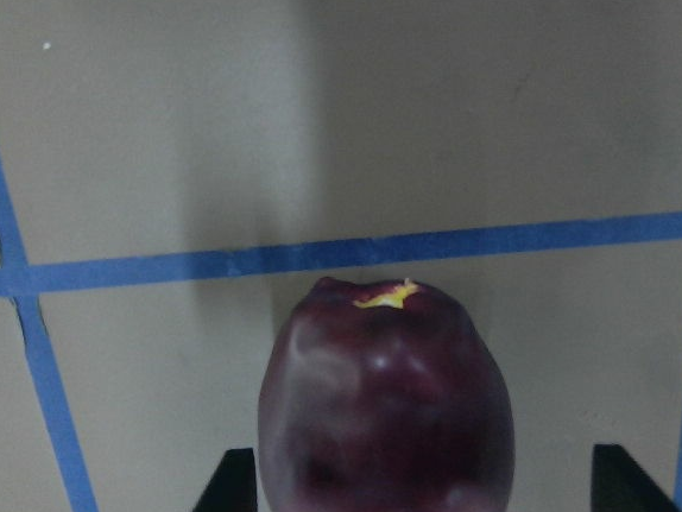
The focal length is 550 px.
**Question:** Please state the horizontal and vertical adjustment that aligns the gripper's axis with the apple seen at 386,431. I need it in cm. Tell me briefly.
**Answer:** Just 1.0cm to the left and 1.2cm up.

